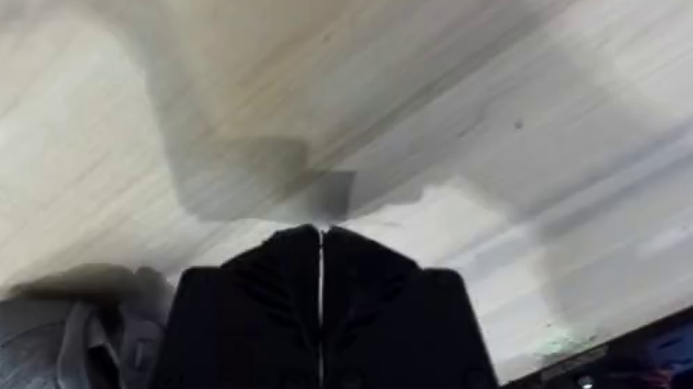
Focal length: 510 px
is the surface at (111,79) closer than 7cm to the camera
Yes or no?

no

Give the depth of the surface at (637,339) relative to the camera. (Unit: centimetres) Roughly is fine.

33

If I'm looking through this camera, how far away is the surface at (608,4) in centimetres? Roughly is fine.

17

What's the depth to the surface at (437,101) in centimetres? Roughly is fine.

18

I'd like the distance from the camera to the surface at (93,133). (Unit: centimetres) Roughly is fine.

17

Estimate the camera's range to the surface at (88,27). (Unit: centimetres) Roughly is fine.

14

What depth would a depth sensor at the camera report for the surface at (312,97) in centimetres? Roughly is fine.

17

